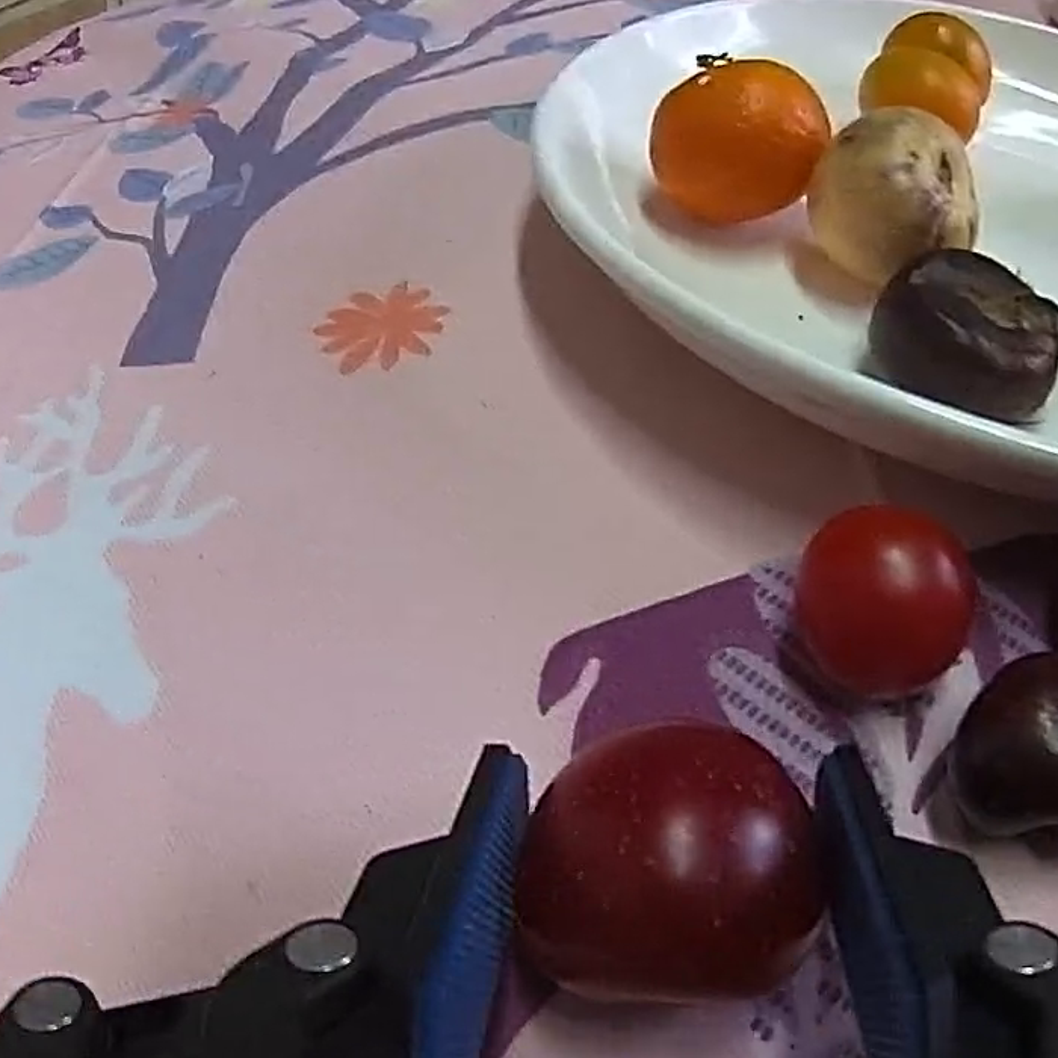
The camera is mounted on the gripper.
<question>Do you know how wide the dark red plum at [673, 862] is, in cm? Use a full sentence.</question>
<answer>For the dark red plum at [673, 862], the width is 3.6 cm.</answer>
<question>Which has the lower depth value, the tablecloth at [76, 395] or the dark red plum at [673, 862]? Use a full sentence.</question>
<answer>Of the tablecloth at [76, 395] and the dark red plum at [673, 862], the shallower in depth is the dark red plum.</answer>
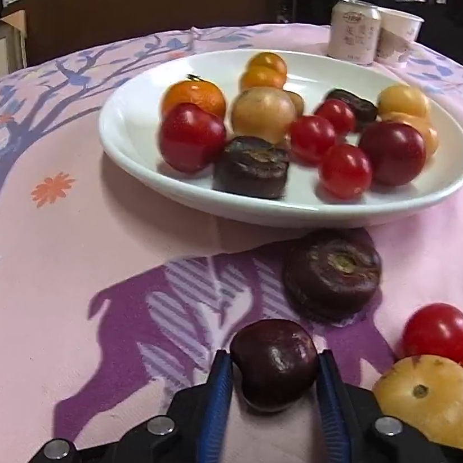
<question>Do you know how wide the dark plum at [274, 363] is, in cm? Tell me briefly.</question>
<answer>For the dark plum at [274, 363], the width is 2.7 cm.</answer>
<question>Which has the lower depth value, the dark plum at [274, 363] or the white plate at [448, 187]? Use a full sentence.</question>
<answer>Of the dark plum at [274, 363] and the white plate at [448, 187], the shallower in depth is the dark plum.</answer>
